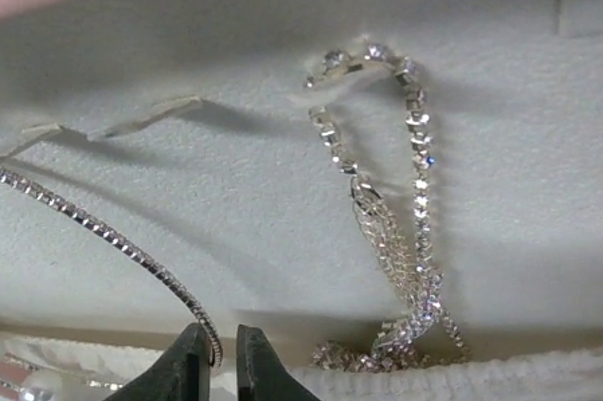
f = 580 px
(1) Which side would I find the pearl at <43, 386> on relative to my fingers, left or right?
Solution: left
(2) How far forward of the tool tip is the pearl at <43, 386>, along the tool axis (cm)?
Solution: ~1.8 centimetres
